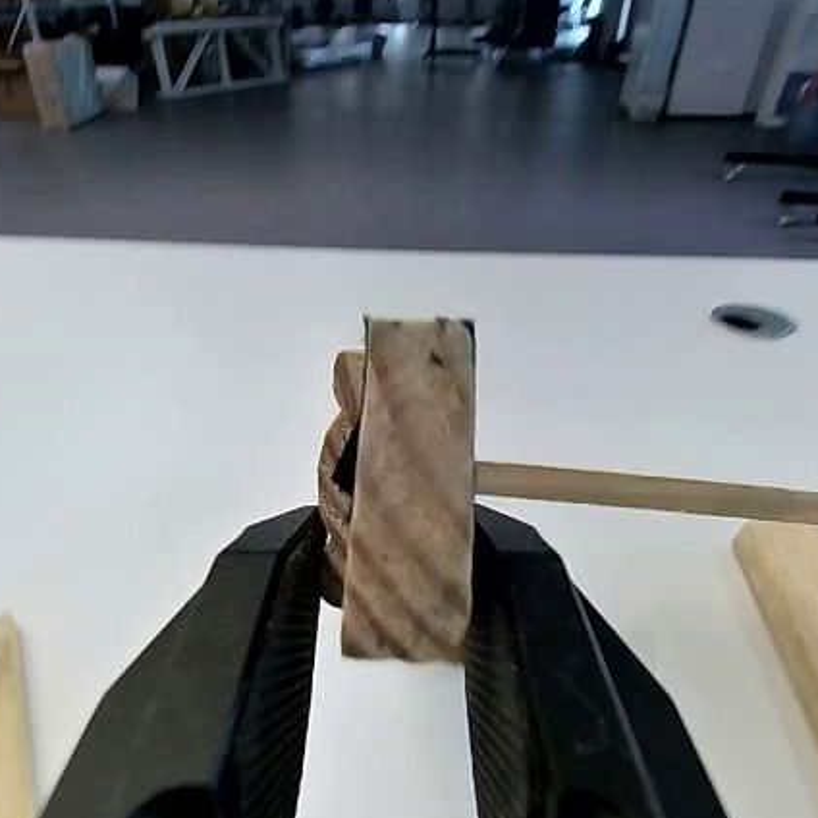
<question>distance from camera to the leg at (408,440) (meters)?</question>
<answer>0.077 meters</answer>
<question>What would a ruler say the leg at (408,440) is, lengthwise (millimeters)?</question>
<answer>47 millimeters</answer>
